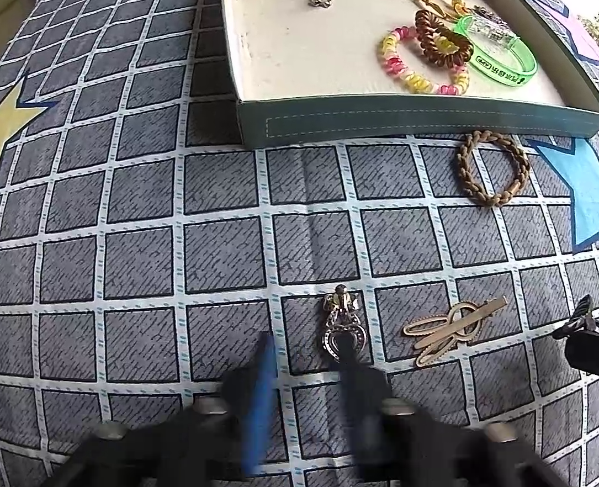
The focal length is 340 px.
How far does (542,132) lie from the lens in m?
0.193

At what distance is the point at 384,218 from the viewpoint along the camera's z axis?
16.4 centimetres

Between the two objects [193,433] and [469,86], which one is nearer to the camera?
[193,433]

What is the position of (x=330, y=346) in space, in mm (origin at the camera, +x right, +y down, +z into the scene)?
(14, 45, 143)

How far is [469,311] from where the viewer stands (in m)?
0.151

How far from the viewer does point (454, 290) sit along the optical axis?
154mm

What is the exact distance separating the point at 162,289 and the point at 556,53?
0.366 meters

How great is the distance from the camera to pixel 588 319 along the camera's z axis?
12.5 cm

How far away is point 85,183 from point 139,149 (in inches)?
1.46

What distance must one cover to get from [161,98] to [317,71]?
98 mm

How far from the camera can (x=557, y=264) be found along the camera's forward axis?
162 mm

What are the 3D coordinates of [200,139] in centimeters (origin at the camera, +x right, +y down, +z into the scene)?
(-5.4, -5.6, 17.3)

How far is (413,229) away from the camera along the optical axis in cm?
16.3

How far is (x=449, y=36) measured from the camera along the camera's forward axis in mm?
205

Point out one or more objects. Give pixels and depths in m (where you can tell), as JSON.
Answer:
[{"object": "beaded bracelet", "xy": [413, 69]}, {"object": "green bangle", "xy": [501, 55]}, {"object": "gold hair clip", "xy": [451, 329], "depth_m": 0.146}, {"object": "teal tray", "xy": [418, 119], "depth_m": 0.169}, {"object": "braided brown bracelet", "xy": [493, 168]}, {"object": "silver heart pendant", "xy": [335, 331], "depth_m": 0.145}]

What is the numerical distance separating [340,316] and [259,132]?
3.74 inches

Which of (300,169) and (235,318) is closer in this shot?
(235,318)
